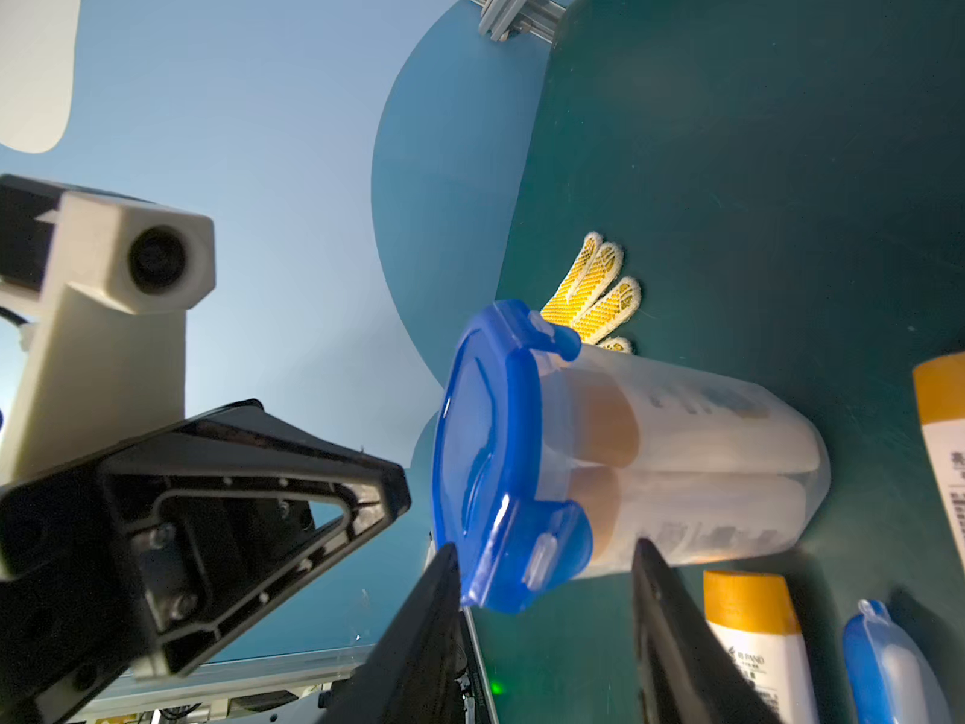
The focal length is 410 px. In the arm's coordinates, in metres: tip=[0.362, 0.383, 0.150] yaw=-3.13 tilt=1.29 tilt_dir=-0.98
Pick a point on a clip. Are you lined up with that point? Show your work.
Clip: at (535, 563)
Where the gripper would land, going straight down: (865, 569)
Offset right in the image: about -0.008 m
Offset up in the image: about 0.001 m
Image right, in the arm's axes = (cos(yaw), sin(yaw)) = (cos(-3.13), sin(-3.13)) = (-1.000, -0.012)
Image up, in the arm's axes = (-sin(yaw), cos(yaw)) = (0.012, -1.000)
Move = offset right * image right + offset up * image up = -0.008 * (-1.000, -0.012) + 0.001 * (0.012, -1.000) = (0.008, -0.001) m
Goal = tip + move = (0.362, 0.383) + (0.008, -0.001) = (0.370, 0.382) m
Distance to move = sqrt(0.008^2 + (-0.001)^2) = 0.008 m
Lined up (within 0.02 m)? 0.008 < 0.02, so yes
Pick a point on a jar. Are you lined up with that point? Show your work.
Jar: at (739, 438)
Where the gripper would land, going straight down: (865, 569)
Offset right in the image: about 0.002 m
Offset up in the image: about 0.038 m
Image right, in the arm's axes = (cos(yaw), sin(yaw)) = (cos(-3.13), sin(-3.13)) = (-1.000, -0.012)
Image up, in the arm's axes = (-sin(yaw), cos(yaw)) = (0.012, -1.000)
Move = offset right * image right + offset up * image up = 0.002 * (-1.000, -0.012) + 0.038 * (0.012, -1.000) = (-0.002, -0.038) m
Goal = tip + move = (0.362, 0.383) + (-0.002, -0.038) = (0.360, 0.345) m
Distance to move = sqrt((-0.002)^2 + (-0.038)^2) = 0.038 m
Lined up (within 0.02 m)? 0.038 >= 0.02, so no
